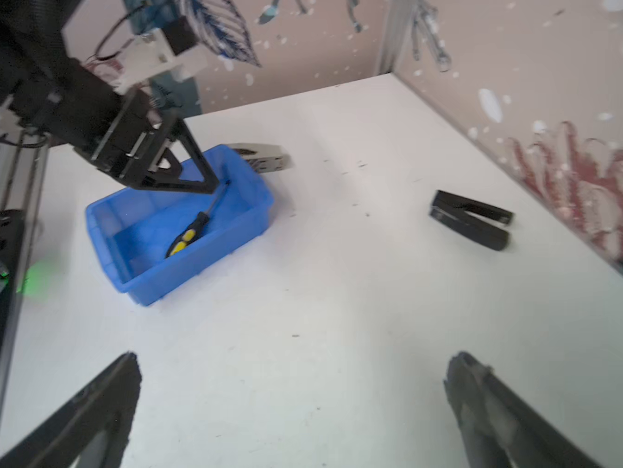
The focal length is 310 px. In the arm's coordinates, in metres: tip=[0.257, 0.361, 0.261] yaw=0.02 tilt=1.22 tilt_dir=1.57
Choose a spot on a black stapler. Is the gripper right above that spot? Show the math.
Black stapler: at (452, 208)
Where the gripper would land: (278, 457)
Error right in the picture ≈ 0.236 m
Error up in the picture ≈ 0.249 m
Picture right, in the arm's axes = (cos(yaw), sin(yaw)) = (cos(0.02), sin(0.02)) = (1.000, 0.020)
Picture up, in the arm's axes = (-sin(yaw), cos(yaw)) = (-0.020, 1.000)
Move = error right * picture right + error up * picture up = 0.236 * (1.000, 0.020) + 0.249 * (-0.020, 1.000) = (0.231, 0.254) m
Goal = tip + move = (0.257, 0.361) + (0.231, 0.254) = (0.488, 0.615) m
Distance to move = sqrt(0.231^2 + 0.254^2) = 0.343 m
Lined up (within 0.02 m)? 0.343 >= 0.02, so no
